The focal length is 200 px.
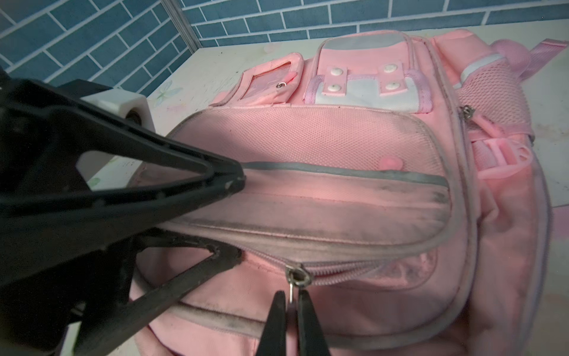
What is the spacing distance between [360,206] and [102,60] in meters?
0.725

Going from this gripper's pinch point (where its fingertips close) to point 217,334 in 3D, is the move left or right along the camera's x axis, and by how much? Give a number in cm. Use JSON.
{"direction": "left", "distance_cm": 4.4}

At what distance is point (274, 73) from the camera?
26.3 centimetres

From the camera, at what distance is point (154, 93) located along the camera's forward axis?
0.574 metres

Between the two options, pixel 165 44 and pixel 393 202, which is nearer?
pixel 393 202

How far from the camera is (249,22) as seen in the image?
0.543 meters

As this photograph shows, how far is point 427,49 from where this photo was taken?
0.220 m

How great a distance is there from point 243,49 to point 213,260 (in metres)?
0.593

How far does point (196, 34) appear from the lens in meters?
0.665

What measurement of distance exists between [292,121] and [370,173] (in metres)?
0.081

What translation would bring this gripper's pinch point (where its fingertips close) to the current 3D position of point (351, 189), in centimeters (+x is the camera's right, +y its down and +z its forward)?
(4.1, -4.8, 3.4)

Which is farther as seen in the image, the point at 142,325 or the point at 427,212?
the point at 427,212

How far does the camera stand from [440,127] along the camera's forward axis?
160 millimetres

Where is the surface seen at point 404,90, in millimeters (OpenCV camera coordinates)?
(109, -81, 186)

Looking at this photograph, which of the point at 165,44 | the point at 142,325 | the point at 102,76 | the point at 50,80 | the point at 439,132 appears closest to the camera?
the point at 142,325

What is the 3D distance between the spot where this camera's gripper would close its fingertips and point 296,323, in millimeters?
11

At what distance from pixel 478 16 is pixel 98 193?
0.542m

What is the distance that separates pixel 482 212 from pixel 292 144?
137 mm

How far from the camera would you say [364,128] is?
0.531 feet

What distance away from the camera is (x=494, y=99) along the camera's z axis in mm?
168

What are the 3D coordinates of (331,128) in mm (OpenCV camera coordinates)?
(37, -43, 167)

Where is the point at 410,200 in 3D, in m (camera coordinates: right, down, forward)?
(0.075, 0.009, 0.121)

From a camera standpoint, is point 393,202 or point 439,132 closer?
point 393,202

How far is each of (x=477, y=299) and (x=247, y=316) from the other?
0.135m

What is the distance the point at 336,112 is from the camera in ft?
0.588

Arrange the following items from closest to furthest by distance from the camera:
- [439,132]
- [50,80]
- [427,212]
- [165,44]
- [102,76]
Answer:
[427,212]
[439,132]
[50,80]
[102,76]
[165,44]
